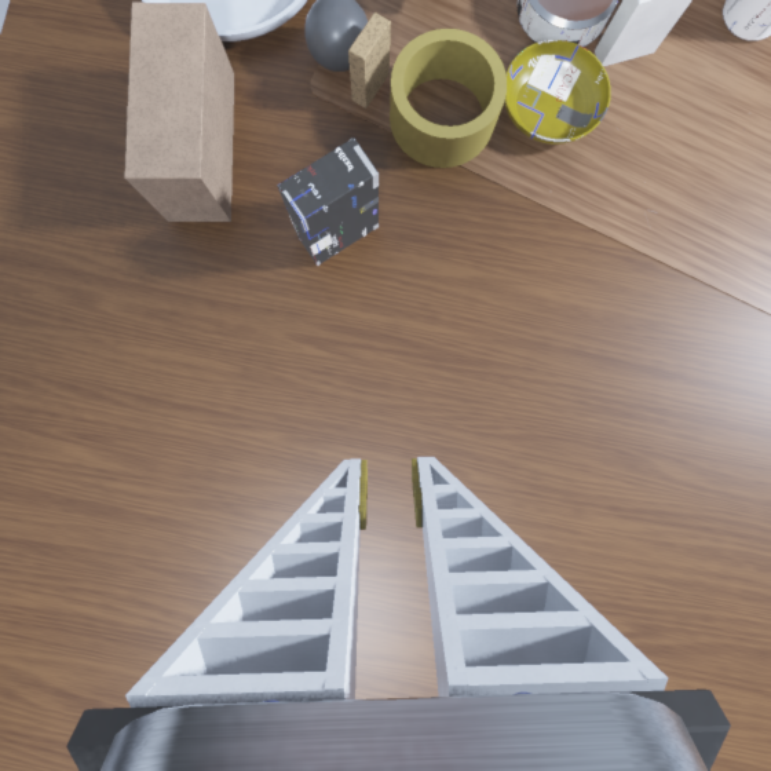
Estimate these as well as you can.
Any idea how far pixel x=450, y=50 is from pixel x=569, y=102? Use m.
0.121 m
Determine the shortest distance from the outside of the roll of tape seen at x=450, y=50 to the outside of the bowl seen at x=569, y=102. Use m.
0.004 m
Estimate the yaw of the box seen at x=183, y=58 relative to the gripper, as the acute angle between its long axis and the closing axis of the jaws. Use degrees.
88 deg
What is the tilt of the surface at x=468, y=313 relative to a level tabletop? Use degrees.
0 deg
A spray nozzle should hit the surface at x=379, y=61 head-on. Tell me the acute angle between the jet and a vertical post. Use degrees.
90 deg
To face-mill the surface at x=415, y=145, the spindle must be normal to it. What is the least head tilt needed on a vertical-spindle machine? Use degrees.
90 deg
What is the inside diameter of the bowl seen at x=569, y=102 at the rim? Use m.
0.092 m
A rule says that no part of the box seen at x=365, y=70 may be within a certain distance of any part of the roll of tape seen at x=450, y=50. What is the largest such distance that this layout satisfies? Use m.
0.015 m
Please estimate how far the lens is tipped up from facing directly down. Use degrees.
5 deg
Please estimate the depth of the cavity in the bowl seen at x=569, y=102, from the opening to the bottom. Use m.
0.020 m
